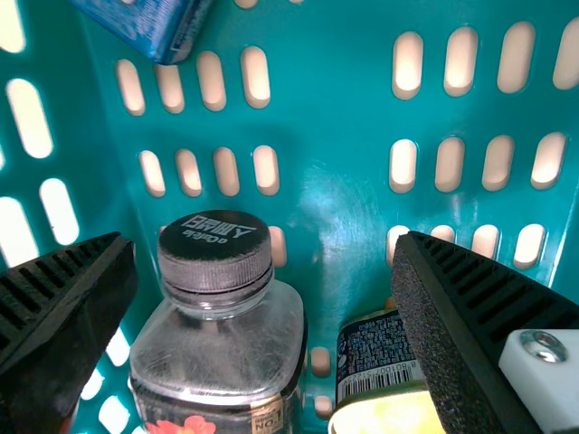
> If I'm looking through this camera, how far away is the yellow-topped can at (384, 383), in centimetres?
about 13.0cm
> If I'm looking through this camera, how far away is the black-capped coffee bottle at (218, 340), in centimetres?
about 12.3cm
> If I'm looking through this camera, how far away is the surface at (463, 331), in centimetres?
about 7.4cm
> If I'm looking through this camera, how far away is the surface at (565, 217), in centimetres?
about 14.0cm
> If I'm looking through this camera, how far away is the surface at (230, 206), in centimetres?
about 16.0cm
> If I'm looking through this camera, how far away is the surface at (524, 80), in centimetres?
about 12.2cm
